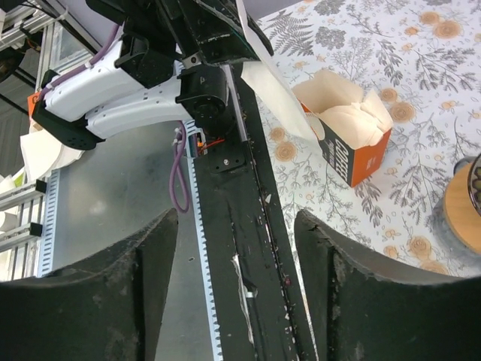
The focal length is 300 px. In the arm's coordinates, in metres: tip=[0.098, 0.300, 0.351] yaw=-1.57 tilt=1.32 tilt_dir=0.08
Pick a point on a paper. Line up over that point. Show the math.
Paper: at (261, 75)
Spot straight below the gripper: (308, 279)
Offset right in the image ≈ 0.007 m (as if seen from straight overhead; perspective puts the point's pixel left of the landing spot)
Offset up in the image ≈ 0.138 m
Image right, in the arm's axes = (cos(yaw), sin(yaw)) = (cos(-1.57), sin(-1.57)) = (0.001, -1.000)
Image up, in the arm's axes = (-sin(yaw), cos(yaw)) = (1.000, 0.001)
Move = offset right × image right + offset up × image up = 0.007 × (0.001, -1.000) + 0.138 × (1.000, 0.001) = (0.138, -0.007) m
Target = tip + move = (0.098, 0.300) + (0.138, -0.007) = (0.236, 0.293) m
Length of the move = √(0.138² + (-0.007)²) = 0.138 m
Lined up already (within 0.02 m)? 0.138 ≥ 0.02, so no
